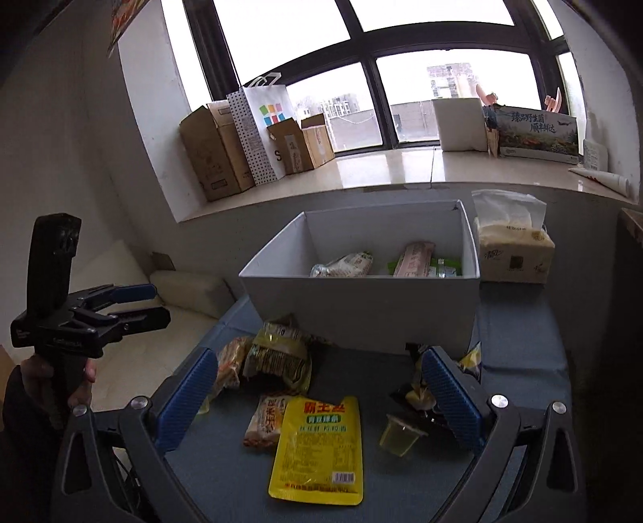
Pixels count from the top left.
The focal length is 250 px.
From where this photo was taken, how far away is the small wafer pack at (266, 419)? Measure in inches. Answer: About 9.5 in from the camera.
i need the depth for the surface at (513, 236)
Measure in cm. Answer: Approximately 28.1 cm.
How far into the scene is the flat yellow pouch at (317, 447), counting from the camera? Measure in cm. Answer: Close to 20.4 cm.
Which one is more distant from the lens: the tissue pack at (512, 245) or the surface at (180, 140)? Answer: I think the surface at (180, 140).
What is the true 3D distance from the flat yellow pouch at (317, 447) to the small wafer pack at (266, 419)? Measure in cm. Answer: That's roughly 6.9 cm.
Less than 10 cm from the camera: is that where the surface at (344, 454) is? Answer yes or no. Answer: no
